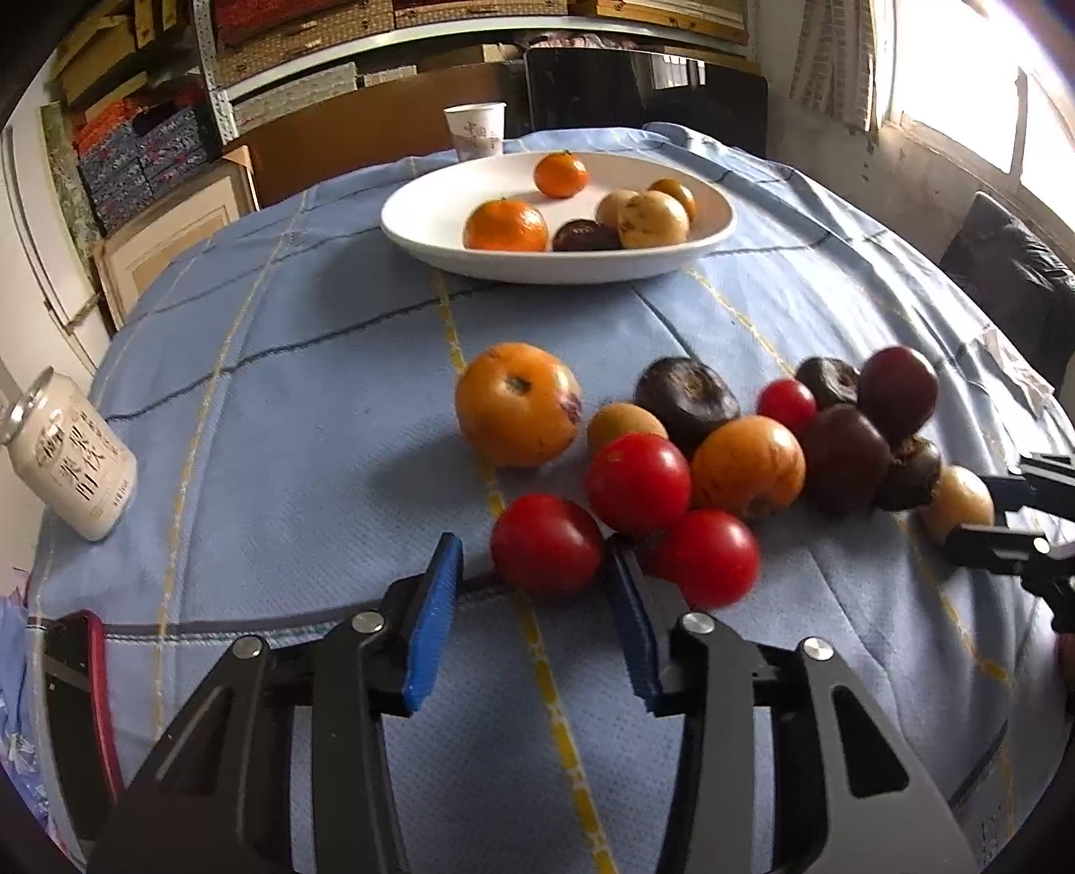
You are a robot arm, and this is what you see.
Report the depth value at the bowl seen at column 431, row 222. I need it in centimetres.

28

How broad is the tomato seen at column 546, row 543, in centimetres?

3

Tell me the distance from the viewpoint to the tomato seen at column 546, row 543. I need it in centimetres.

11

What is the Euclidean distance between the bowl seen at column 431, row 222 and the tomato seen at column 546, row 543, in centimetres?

27

